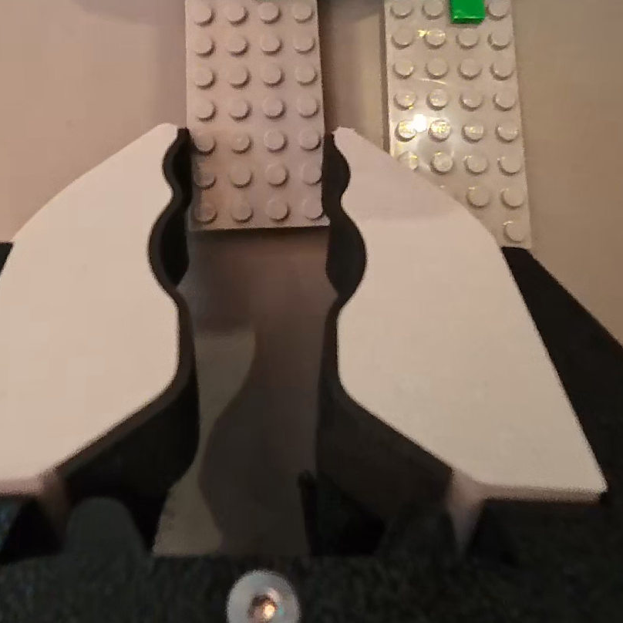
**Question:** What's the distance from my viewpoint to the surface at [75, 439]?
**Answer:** 69 mm

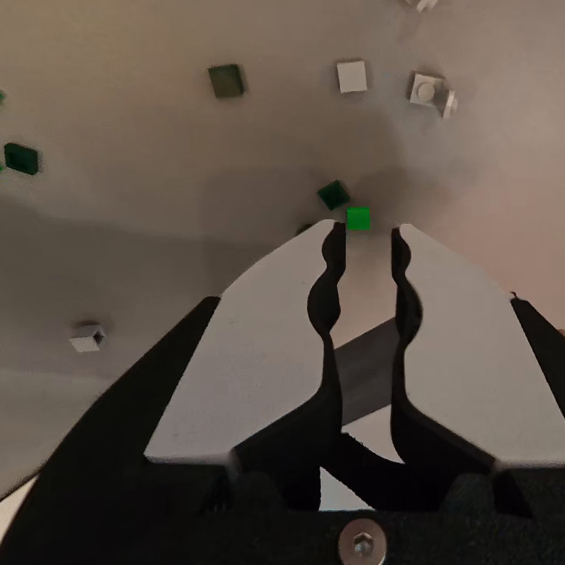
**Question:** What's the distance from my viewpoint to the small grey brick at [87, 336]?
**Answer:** 196 mm

